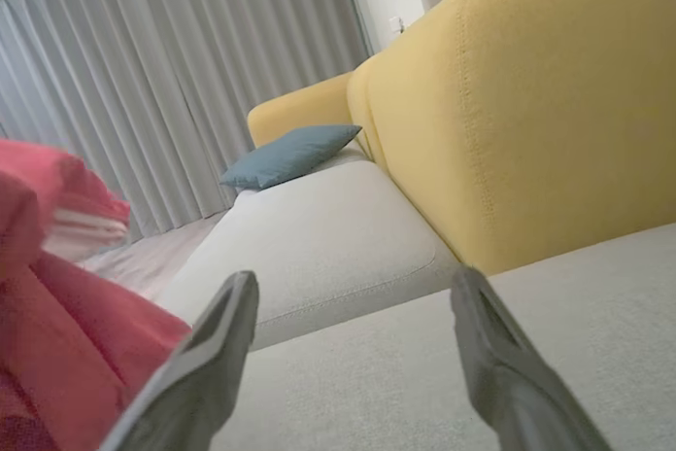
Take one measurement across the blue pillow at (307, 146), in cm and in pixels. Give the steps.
Actual size ~ 49.5 cm
Edges: (234, 186), (348, 125)
Size in the image = sqrt((348 - 234)**2 + (186 - 125)**2) = 129 px
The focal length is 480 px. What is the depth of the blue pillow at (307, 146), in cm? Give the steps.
Depth = focal length * actual size / size in the image = 480 * 49.5 / 129 = 184.2 cm
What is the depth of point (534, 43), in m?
0.526
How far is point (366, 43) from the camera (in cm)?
348.3
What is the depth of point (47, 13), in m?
3.373
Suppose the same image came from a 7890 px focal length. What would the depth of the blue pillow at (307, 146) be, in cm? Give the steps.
Depth = focal length * actual size / size in the image = 7890 * 49.5 / 129 = 3027.6 cm
